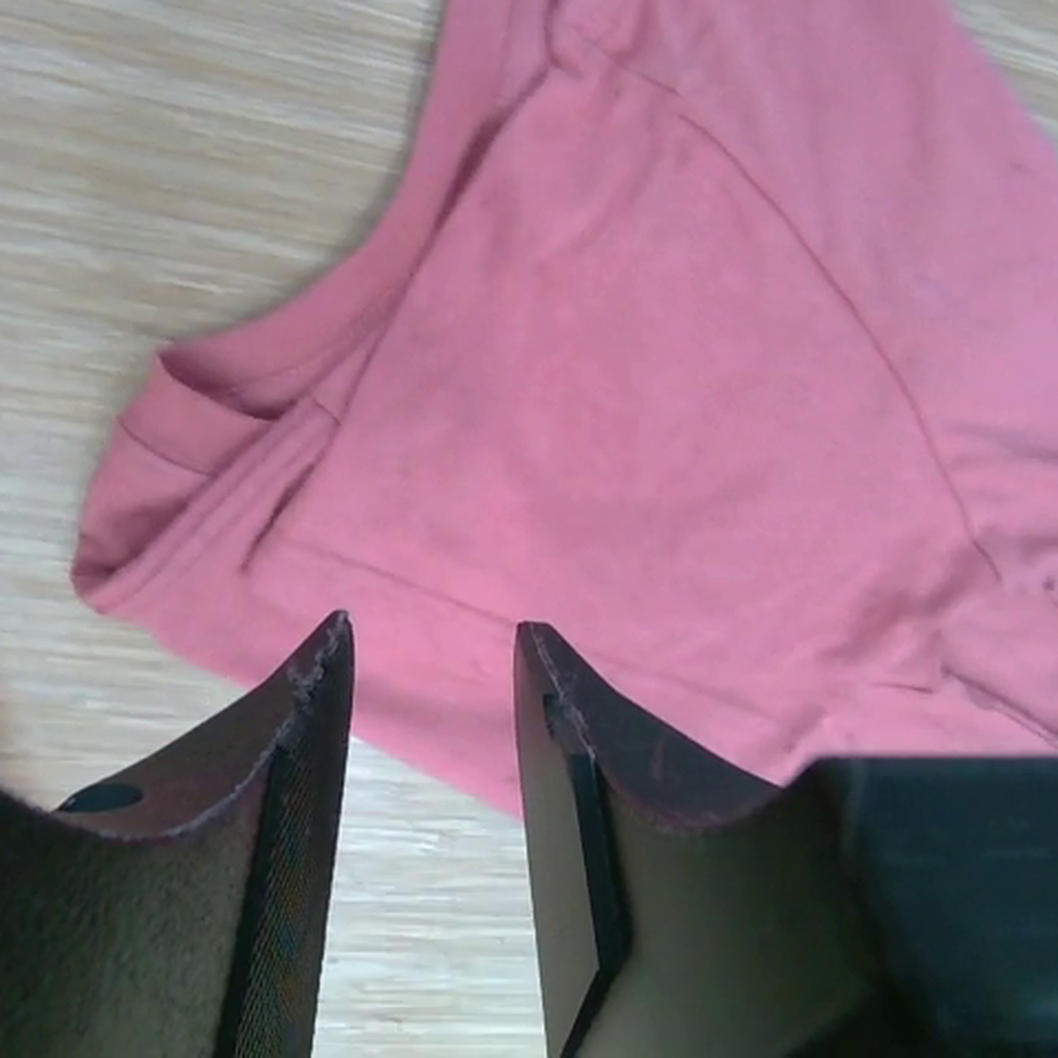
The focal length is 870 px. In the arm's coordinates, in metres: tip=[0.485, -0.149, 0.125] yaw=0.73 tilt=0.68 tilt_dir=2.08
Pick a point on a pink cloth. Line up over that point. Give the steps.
Pink cloth: pixel (732, 358)
Going straight down, the gripper lands at: (378, 515)
Gap right in the picture ≈ 0.108 m
Gap up in the picture ≈ 0.046 m
Picture right, in the arm's axes = (cos(yaw), sin(yaw)) = (cos(0.73), sin(0.73)) = (0.745, 0.667)
Picture up, in the arm's axes = (-sin(yaw), cos(yaw)) = (-0.667, 0.745)
Move = gap right * picture right + gap up * picture up = 0.108 * (0.745, 0.667) + 0.046 * (-0.667, 0.745) = (0.050, 0.106) m
Goal = tip + move = (0.485, -0.149) + (0.050, 0.106) = (0.535, -0.043) m
Distance to move = sqrt(0.050^2 + 0.106^2) = 0.117 m
Lined up before the move (within 0.02 m)? 0.117 >= 0.02, so no
